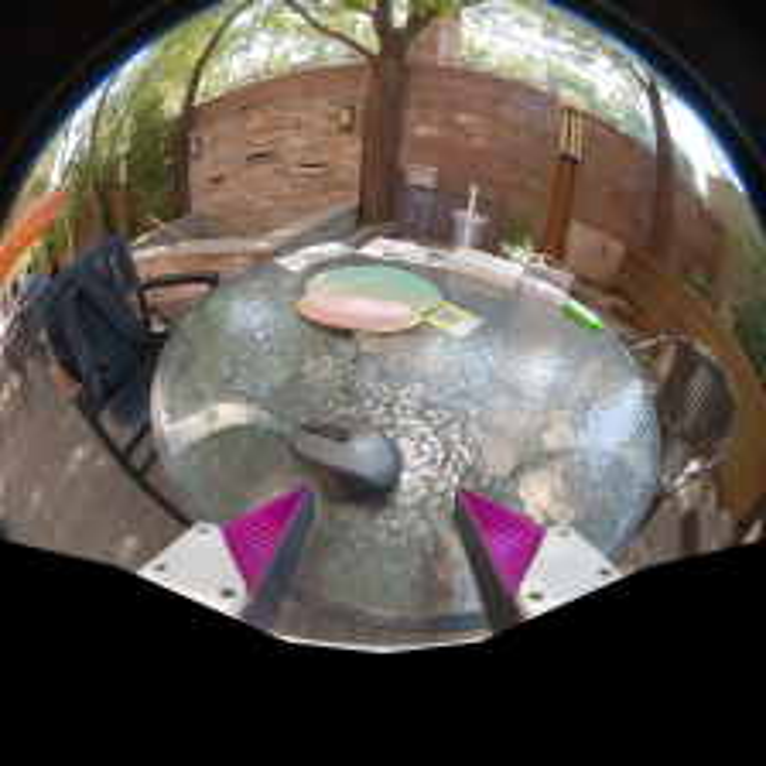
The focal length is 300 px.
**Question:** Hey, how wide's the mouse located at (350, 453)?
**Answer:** approx. 57 millimeters

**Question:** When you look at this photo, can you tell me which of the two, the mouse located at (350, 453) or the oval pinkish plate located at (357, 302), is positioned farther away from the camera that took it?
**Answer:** the oval pinkish plate

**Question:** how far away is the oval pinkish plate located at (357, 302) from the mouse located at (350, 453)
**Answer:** approx. 243 millimeters

